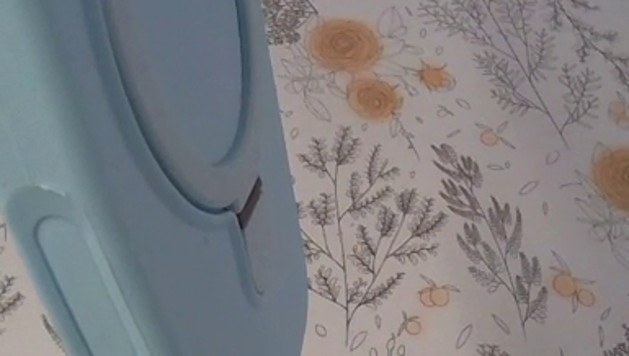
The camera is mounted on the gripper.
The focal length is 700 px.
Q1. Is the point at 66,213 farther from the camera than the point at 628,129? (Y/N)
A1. N

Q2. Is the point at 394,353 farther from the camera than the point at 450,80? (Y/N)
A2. N

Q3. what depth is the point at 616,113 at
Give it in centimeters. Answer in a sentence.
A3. It's roughly 39.4 centimeters from the lens.

